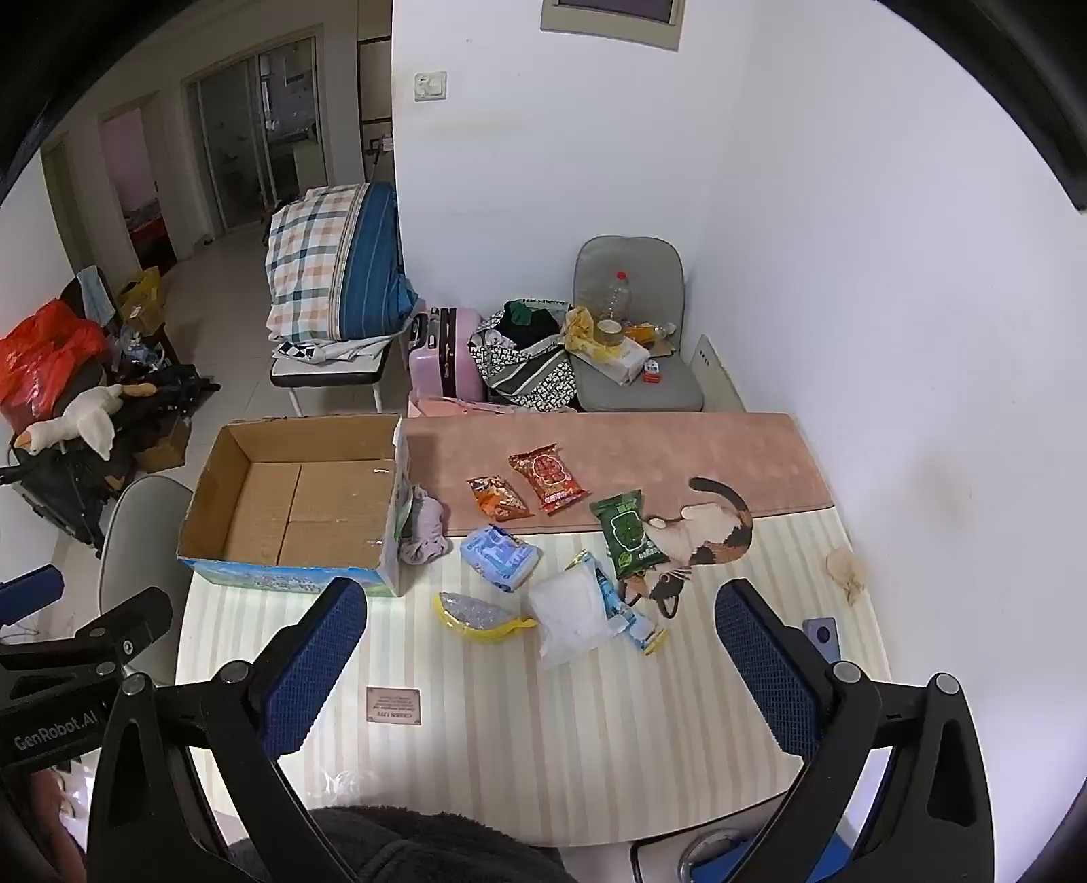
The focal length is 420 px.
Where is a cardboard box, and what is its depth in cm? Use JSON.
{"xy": [296, 504], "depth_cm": 61.6}
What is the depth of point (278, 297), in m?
1.155
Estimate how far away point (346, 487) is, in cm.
64.3
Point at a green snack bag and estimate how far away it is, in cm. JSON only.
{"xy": [632, 550], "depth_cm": 58.5}
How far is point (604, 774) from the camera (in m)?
0.422
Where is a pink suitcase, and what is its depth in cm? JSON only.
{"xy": [439, 360], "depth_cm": 122.4}
